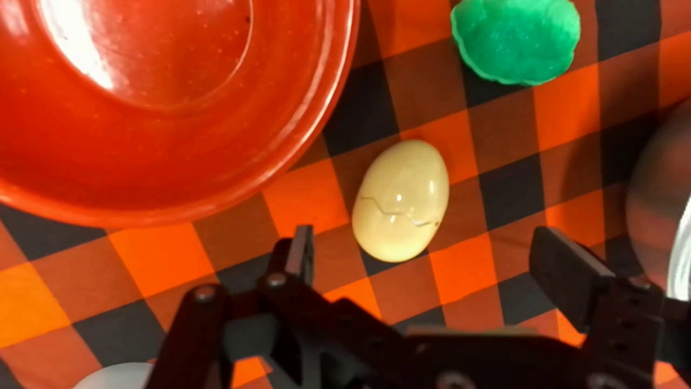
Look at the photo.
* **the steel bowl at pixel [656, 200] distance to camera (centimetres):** 20.4
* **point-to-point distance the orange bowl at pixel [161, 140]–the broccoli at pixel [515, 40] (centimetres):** 16.4
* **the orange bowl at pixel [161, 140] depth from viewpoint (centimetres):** 18.6
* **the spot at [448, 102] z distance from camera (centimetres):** 21.6
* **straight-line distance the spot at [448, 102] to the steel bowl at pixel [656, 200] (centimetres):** 11.7
